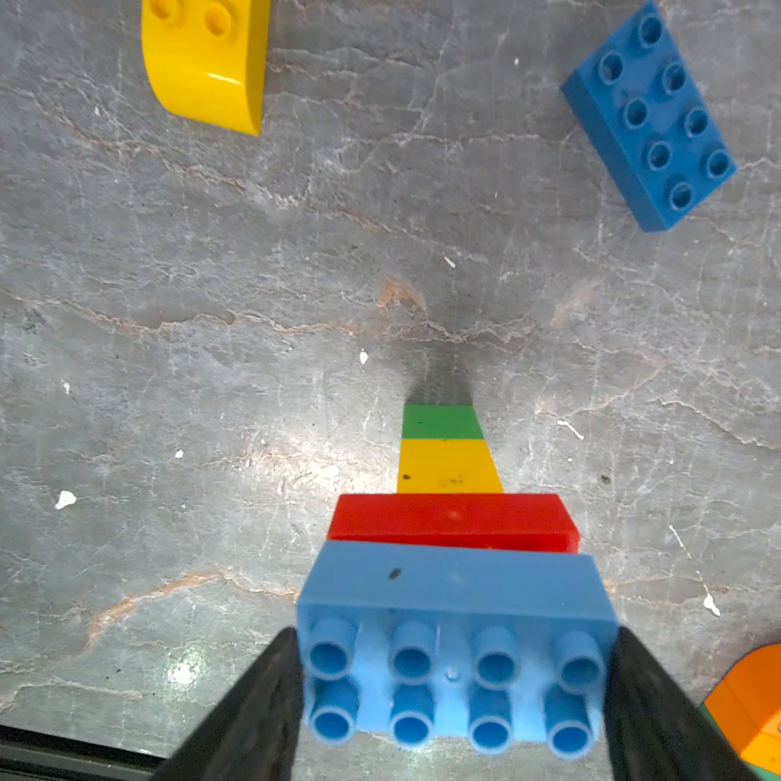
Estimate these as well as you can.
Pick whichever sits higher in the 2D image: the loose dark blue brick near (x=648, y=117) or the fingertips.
the loose dark blue brick near (x=648, y=117)
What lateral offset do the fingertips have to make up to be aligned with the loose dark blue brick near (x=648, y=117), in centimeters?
6.8 centimeters to the right
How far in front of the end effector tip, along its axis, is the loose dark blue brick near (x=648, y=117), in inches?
4.5 inches
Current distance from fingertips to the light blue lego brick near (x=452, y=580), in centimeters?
1.5 centimeters
